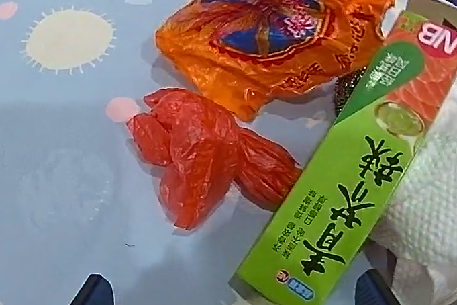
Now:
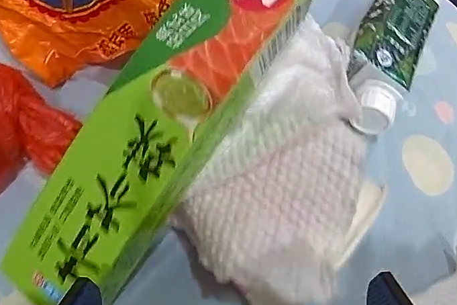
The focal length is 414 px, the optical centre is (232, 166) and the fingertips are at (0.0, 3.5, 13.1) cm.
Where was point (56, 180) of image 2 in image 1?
[298, 193]
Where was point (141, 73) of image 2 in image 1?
[364, 105]
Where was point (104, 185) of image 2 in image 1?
[345, 191]
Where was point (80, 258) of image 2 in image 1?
[326, 253]
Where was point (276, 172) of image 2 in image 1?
out of view
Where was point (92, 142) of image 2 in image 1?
[329, 159]
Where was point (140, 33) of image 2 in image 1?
[330, 70]
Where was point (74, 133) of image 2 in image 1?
[290, 156]
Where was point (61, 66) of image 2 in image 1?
[255, 103]
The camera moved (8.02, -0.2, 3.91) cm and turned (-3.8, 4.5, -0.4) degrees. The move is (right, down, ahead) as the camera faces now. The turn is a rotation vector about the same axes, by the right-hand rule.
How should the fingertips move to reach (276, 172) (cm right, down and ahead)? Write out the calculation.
Same point in image 1: out of view, so can't triangulate
Estimated depth ≈ 15.2 cm
Right of the camera = (x - centre x) × depth / focal length = (276 - 232) × 15.2 / 414 = 1.6 cm
Down from the camera = (y - centre y) × depth / focal length = (172 - 166) × 15.2 / 414 = 0.2 cm
From the fingertips = (right, down, depth) - fingertips = (1.6, 0.2, 15.2) - (0.0, 3.5, 13.1) = (1.6, -3.3, 2.1) cm
Would closing now pinch that exact spot? no
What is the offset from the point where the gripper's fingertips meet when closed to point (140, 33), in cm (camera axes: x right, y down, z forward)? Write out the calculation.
Same point in image 1: (330, 70)
Lens distortion: small
Corrected for the turn = (330, 70) rotated by (3.8, -4.5, 0.4) degrees = (298, 43)
Parallax in x = 298 - 140 = 158 px
Pixels from centre = 298 - 232 = 66 px
Depth = (focal length × move right - pixels from centre × move ahead) / parallax = (414 × 8.02 - 66 × 3.91) / 158 = (3320.28 - 258.06) / 158 = 3062.22 / 158 = 19.4 cm
Right of the camera ≈ -4.5 cm
Down from the camera ≈ -6.6 cm
From the fingertips = (right, down, depth) - fingertips = (-4.5, -6.6, 19.4) - (0.0, 3.5, 13.1) = (-4.5, -10.1, 6.3) cm
Would closing now pinch that exact spot? no
